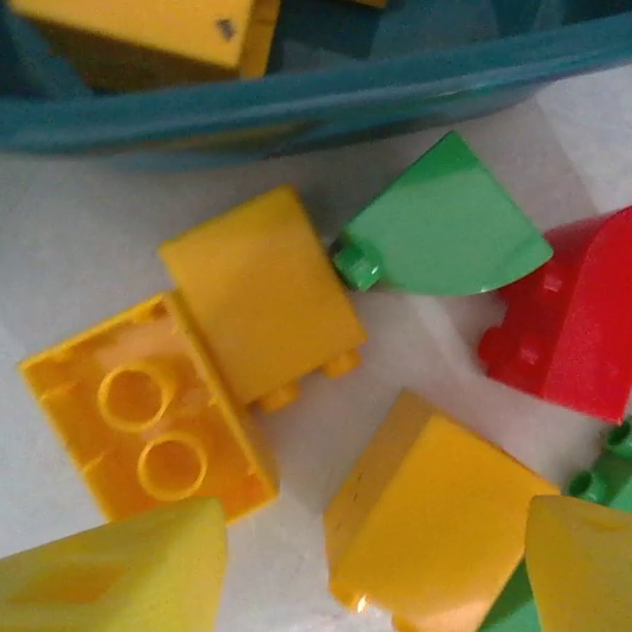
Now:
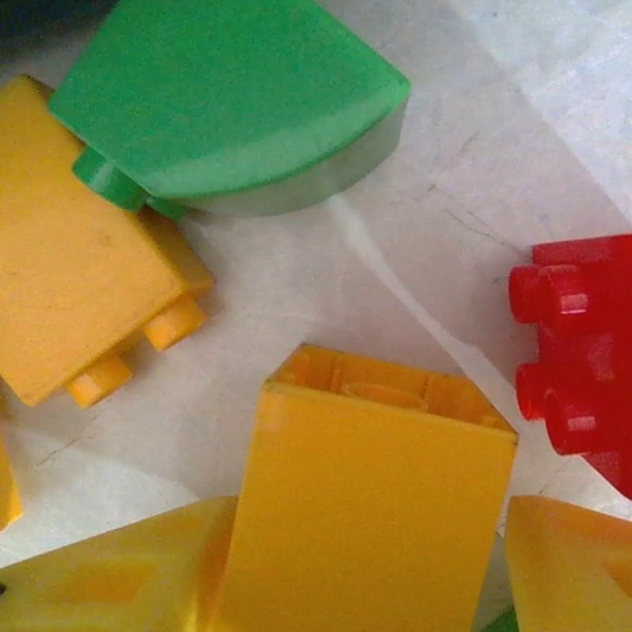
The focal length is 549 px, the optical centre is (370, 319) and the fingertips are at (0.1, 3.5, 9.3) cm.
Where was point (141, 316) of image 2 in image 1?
[336, 353]
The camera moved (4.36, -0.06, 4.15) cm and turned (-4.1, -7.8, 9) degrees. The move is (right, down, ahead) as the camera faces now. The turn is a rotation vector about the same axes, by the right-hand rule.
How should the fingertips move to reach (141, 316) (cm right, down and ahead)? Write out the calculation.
In image 1: (336, 353)
Lens distortion: small
Without the rotation = (336, 353) rotated by (4.1, 7.8, -9) degrees = (413, 313)
Parallax in x = 413 − 141 = 272 px
Pixels from centre = 413 − 370 = 43 px
Depth = (focal length × move right − pixels from centre × move ahead) / parallax = (549 × 4.36 − 43 × 4.15) / 272 = (2393.64 − 178.45) / 272 = 2215.19 / 272 = 8.1 cm
Right of the camera = (x − centre x) × depth / focal length = (141 − 370) × 8.1 / 549 = -3.4 cm
Down from the camera = (y − centre y) × depth / focal length = (316 − 319) × 8.1 / 549 = 0.0 cm
Offset = (right, down, depth) − fingertips = (-3.4, 0.0, 8.1) − (0.1, 3.5, 9.3) = (-3.5, -3.5, -1.2) cm
Between the fingers? no
